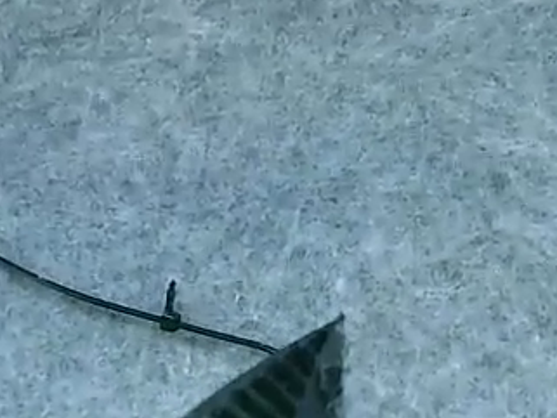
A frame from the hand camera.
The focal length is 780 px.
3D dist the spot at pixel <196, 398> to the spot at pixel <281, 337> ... 3.1 centimetres
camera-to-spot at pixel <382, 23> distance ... 20.6 centimetres
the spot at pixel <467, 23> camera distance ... 19.9 centimetres
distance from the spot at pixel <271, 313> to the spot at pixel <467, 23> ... 9.3 centimetres
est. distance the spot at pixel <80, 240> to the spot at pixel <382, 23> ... 10.6 centimetres
